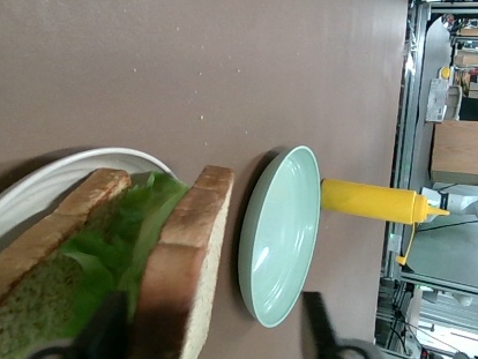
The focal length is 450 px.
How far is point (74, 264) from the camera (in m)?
0.20
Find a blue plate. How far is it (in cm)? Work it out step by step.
Location: (281, 218)
Edges: (261, 322), (296, 147)
Size in the image = sqrt((296 - 261)^2 + (322 - 147)^2) = 178 px
Actual size: about 19.3 cm
Distance = focal length * actual size / size in the image = 450 * 19.3 / 178 = 48.8 cm
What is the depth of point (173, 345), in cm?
13.5
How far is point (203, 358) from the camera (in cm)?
40.6
